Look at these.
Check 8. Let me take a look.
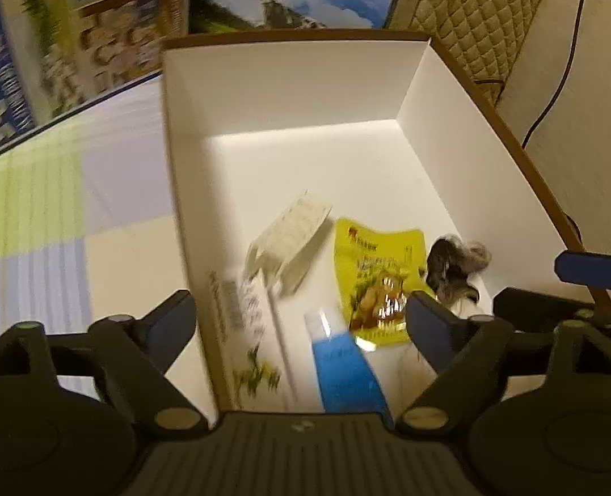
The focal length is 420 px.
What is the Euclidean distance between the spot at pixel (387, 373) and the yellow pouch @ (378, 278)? 7.4 centimetres
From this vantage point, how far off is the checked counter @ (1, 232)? 29.8 centimetres
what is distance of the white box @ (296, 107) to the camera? 38.2 centimetres
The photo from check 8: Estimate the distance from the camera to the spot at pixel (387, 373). 30.5 centimetres
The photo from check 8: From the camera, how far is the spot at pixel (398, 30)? 33.2 centimetres
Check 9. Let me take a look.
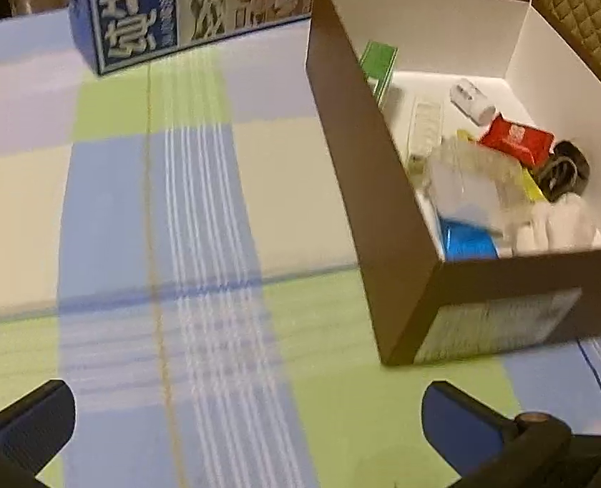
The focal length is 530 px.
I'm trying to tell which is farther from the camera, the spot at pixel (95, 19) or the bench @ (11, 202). the spot at pixel (95, 19)
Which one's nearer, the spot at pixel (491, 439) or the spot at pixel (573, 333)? the spot at pixel (491, 439)
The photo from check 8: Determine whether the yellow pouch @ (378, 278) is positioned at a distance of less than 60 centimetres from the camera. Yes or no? yes
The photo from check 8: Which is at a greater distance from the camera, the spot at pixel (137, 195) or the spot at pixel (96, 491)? the spot at pixel (137, 195)
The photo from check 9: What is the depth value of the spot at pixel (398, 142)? 48.7 centimetres
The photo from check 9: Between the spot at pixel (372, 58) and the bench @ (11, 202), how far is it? 34.1 centimetres
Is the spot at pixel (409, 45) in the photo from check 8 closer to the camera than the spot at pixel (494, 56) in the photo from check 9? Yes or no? yes
